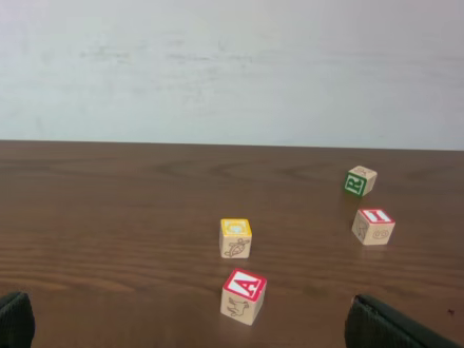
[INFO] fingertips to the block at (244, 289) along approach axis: 15.0 cm
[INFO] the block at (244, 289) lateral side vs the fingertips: right
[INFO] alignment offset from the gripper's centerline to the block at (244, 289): right by 4.8 cm; down by 12.8 cm
